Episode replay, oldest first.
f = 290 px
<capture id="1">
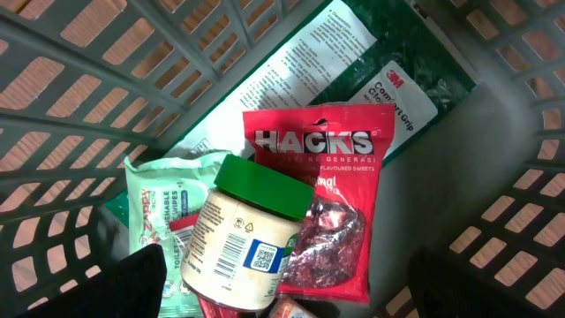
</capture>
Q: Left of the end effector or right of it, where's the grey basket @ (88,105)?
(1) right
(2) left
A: (2) left
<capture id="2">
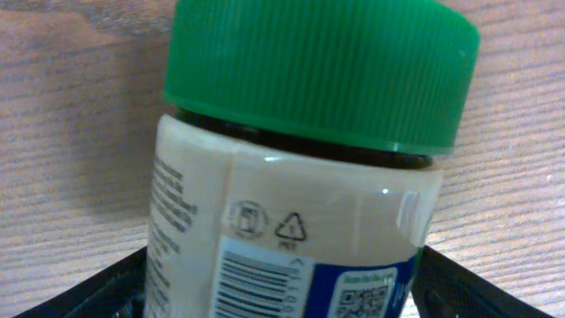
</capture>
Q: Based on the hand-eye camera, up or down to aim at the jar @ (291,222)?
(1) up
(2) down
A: (1) up
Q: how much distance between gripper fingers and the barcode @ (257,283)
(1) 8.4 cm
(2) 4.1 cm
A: (2) 4.1 cm
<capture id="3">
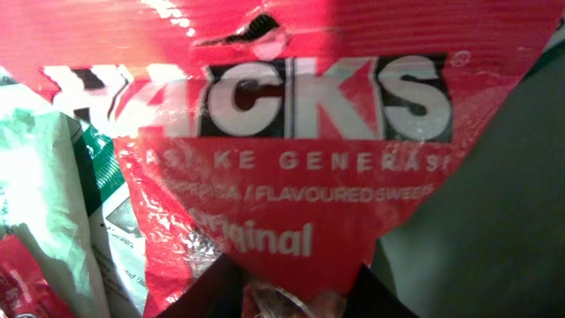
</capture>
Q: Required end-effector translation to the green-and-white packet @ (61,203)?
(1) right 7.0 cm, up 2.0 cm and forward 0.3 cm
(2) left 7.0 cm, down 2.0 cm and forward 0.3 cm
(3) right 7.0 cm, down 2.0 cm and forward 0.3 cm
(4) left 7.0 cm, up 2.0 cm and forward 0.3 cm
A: (4) left 7.0 cm, up 2.0 cm and forward 0.3 cm
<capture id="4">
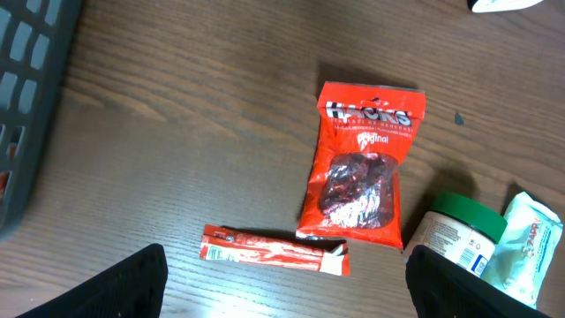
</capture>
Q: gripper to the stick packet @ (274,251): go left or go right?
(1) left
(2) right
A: (1) left
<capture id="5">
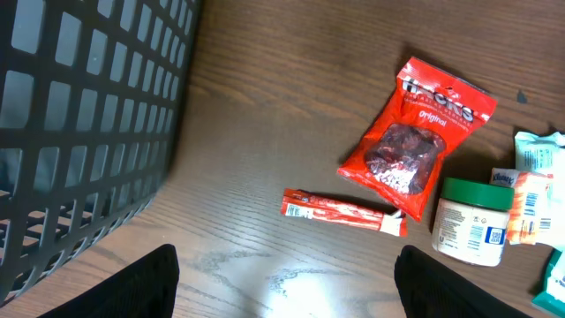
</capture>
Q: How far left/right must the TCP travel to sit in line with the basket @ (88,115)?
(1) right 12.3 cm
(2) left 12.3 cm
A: (2) left 12.3 cm
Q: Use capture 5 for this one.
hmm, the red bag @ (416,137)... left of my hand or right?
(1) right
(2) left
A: (1) right
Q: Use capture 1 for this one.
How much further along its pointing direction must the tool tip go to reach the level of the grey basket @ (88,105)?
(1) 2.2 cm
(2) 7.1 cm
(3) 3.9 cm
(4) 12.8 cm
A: (2) 7.1 cm
